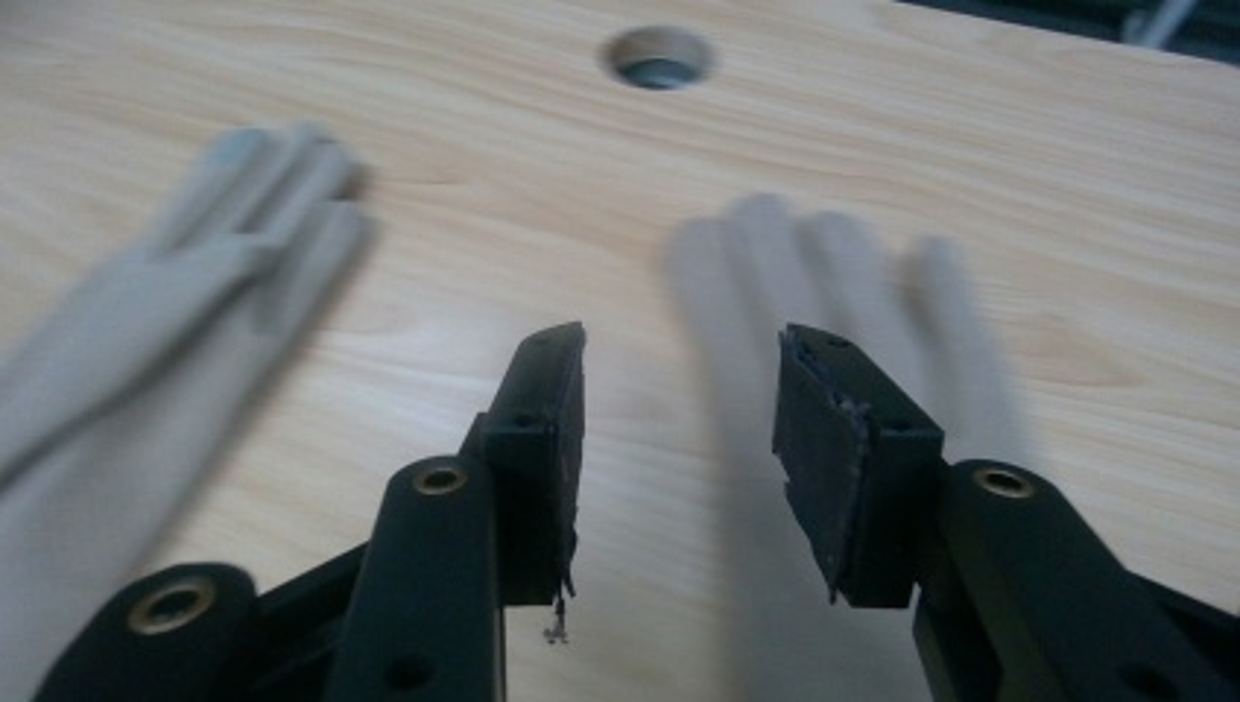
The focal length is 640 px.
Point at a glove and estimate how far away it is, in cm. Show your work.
Position in the image: (130, 381)
Endpoints: (41, 330), (216, 453)
Size in the image = sqrt((216 - 41)**2 + (453 - 330)**2) = 214 px
True size ~ 6.2 cm
Depth = focal length * true size / size in the image = 640 * 6.2 / 214 = 18.5 cm
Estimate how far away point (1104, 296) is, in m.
0.204
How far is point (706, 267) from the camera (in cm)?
20.9
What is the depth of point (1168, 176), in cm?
23.5
